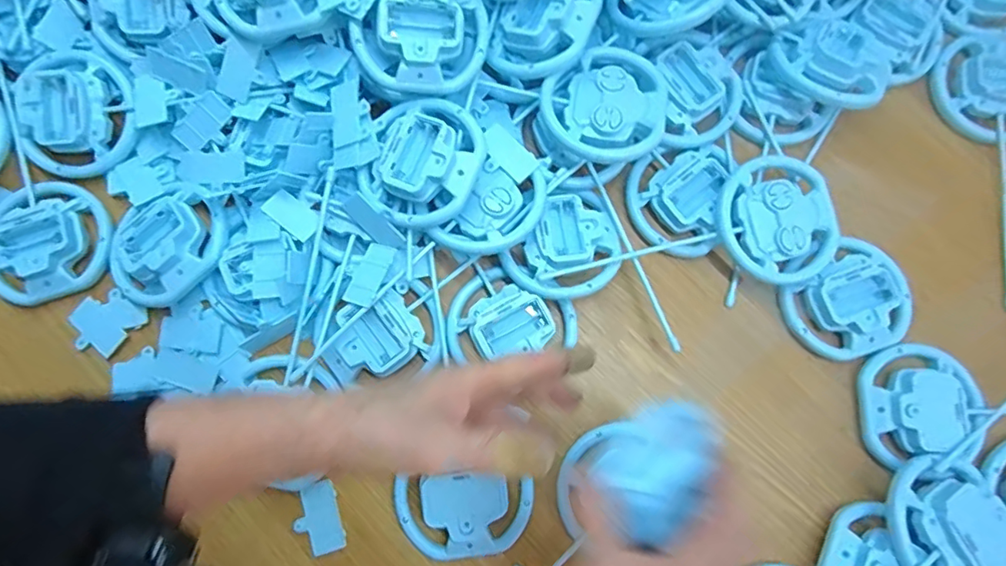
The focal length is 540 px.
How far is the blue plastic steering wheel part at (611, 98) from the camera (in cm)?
43.7
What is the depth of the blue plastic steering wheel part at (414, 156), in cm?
41.8
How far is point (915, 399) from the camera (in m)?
0.41
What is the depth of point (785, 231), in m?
0.43
